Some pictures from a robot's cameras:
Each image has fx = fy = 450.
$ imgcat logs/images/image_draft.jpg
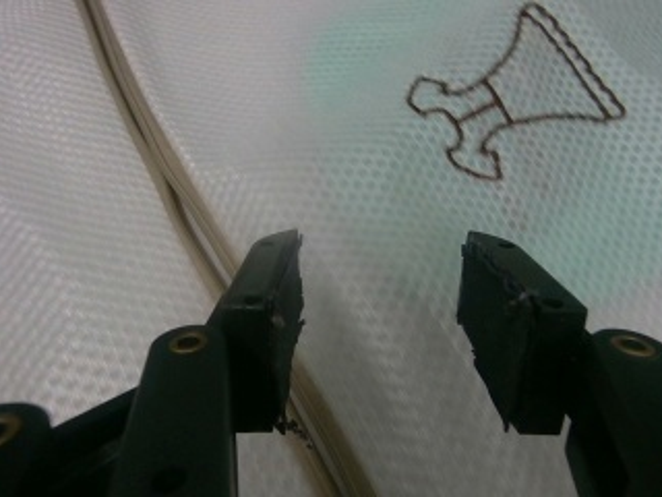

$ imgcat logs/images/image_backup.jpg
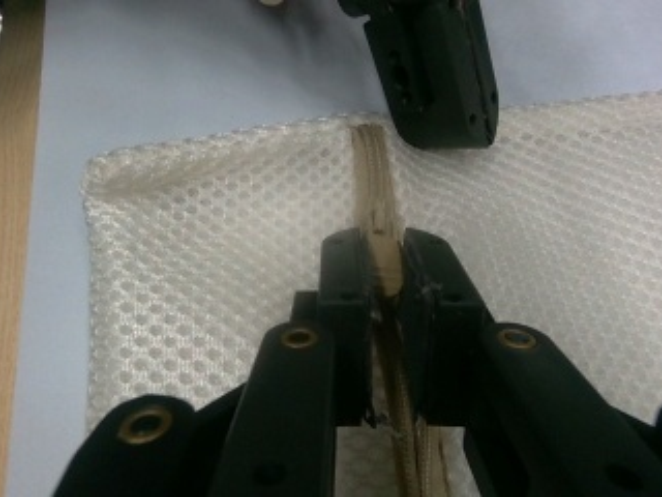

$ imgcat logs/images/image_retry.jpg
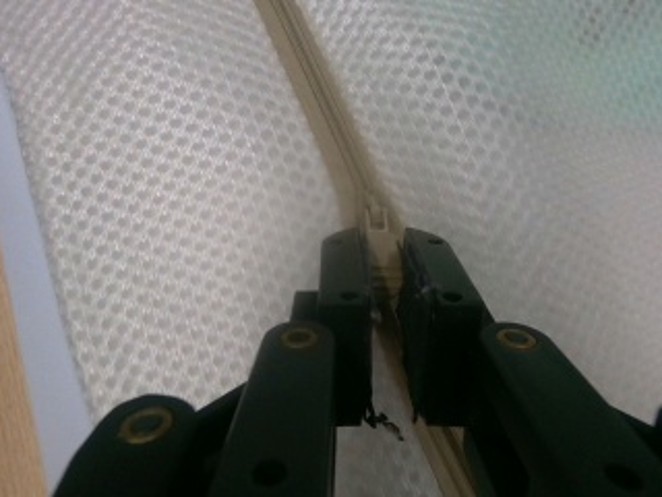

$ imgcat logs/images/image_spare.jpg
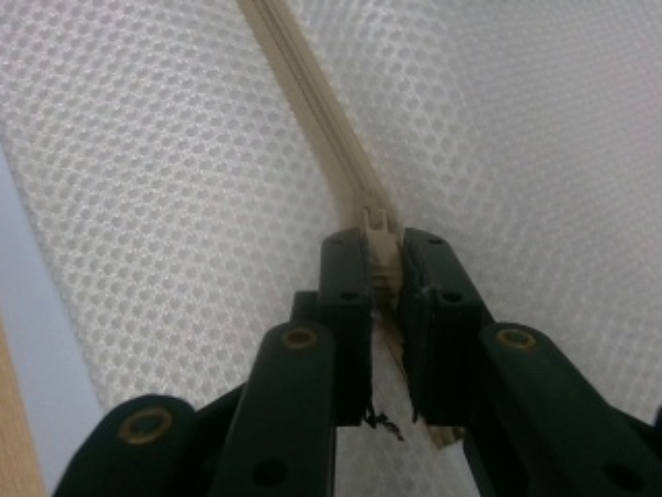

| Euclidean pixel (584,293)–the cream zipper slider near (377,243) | 5.2 centimetres |
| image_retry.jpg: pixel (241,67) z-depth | 12.0 centimetres |
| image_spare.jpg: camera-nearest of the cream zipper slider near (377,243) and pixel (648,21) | The cream zipper slider near (377,243) |
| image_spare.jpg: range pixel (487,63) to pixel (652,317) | 8.5 centimetres |
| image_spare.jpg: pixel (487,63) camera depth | 13.7 centimetres |
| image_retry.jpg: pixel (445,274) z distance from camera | 8.1 centimetres |
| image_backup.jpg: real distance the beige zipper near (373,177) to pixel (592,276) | 6.6 centimetres |
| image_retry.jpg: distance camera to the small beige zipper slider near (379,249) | 9.7 centimetres |
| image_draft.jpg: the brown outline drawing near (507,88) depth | 15.8 centimetres |
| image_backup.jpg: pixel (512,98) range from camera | 14.6 centimetres |
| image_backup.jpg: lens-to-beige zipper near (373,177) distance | 11.2 centimetres |
